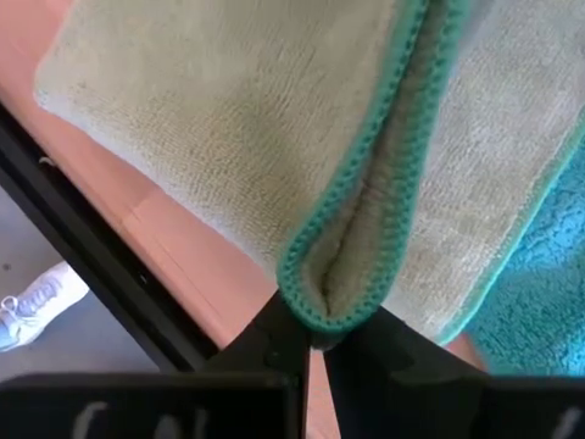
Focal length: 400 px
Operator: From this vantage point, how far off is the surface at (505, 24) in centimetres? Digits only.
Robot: 14.9
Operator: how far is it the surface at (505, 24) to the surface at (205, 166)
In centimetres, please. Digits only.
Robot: 12.3
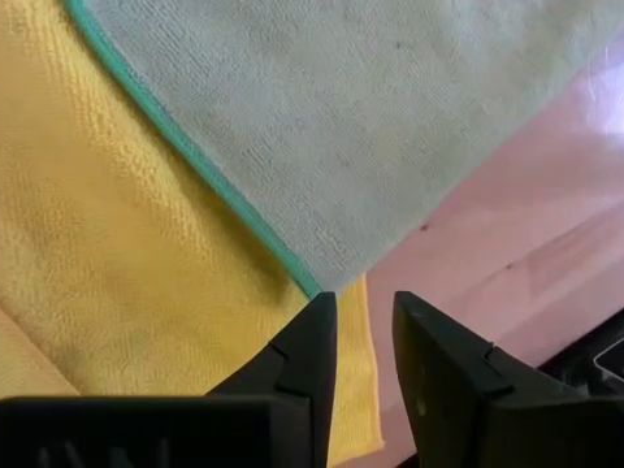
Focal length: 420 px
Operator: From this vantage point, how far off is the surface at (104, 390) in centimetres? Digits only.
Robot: 18.0
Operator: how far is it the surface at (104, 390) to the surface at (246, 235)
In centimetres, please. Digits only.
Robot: 9.0
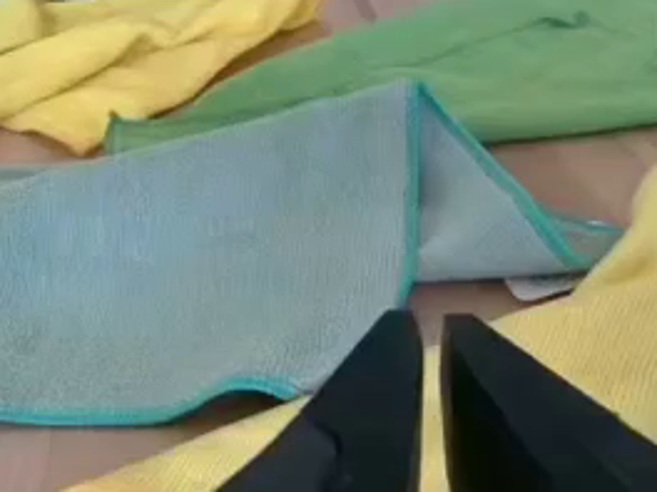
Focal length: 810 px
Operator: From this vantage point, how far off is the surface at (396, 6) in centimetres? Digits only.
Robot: 57.9
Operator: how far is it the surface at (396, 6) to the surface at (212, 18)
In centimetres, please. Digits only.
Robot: 13.2
